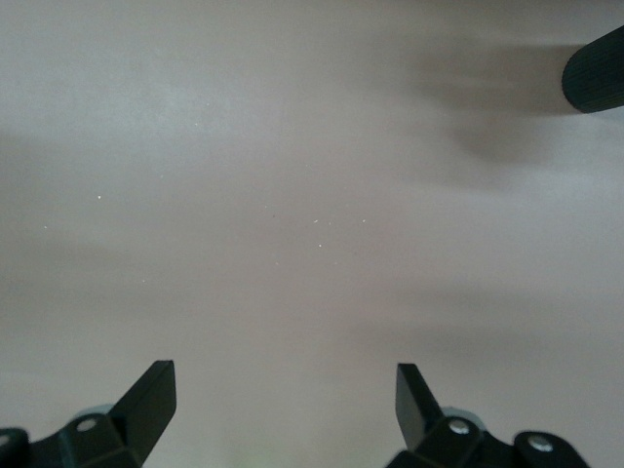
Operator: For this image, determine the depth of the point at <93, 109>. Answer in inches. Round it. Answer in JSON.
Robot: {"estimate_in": 22}
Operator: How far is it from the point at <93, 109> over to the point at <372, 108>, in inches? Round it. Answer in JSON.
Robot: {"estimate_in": 17}
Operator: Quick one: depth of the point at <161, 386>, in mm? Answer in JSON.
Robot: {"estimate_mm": 136}
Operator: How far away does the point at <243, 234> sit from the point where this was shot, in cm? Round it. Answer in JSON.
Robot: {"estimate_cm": 59}
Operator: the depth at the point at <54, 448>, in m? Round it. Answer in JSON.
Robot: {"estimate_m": 0.10}
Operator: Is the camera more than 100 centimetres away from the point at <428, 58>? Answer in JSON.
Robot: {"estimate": false}
